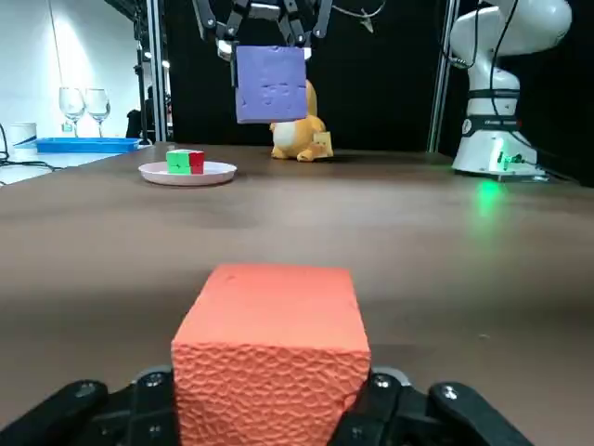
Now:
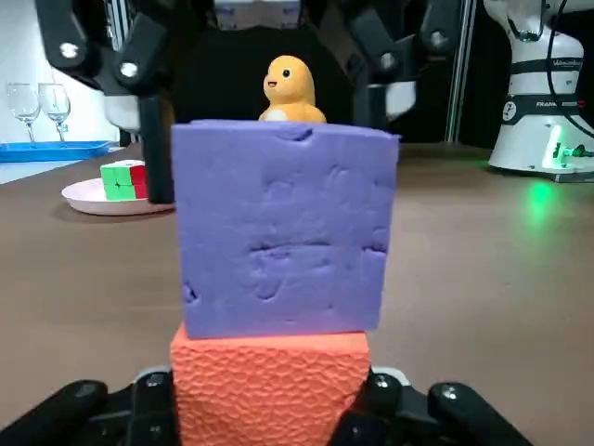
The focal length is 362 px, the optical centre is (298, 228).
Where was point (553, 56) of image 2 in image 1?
[495, 87]
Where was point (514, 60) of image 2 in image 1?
[470, 89]
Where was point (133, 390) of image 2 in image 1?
on the gripper
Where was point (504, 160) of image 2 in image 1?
[463, 164]
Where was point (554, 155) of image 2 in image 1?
[498, 161]
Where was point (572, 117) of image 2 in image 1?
[514, 133]
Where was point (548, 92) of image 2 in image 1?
[493, 113]
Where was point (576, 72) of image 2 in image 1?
[514, 100]
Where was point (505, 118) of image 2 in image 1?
[463, 132]
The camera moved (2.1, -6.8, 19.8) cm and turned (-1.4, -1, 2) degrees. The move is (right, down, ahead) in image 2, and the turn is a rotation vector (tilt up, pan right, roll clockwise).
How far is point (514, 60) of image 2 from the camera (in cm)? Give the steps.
Match in image 1: (470, 89)
Lens distortion: small
With the camera's turn undone = (470, 89) rotated by (1.4, 1, -2) degrees = (474, 71)
Shift in x = 474 - 514 = -40 px
Pixels from centre = 474 - 298 = 176 px
Depth = (focal length * move right - pixels from centre * move ahead) / shift = (362 * 2.1 - 176 * 19.8) / (-40) = (760.2 - 3484.8) / (-40) = -2724.6 / (-40) = 68.1 cm
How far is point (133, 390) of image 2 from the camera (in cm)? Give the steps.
Match in image 1: it moves with the camera, so can't triangulate
Estimated depth ~ 10.1 cm
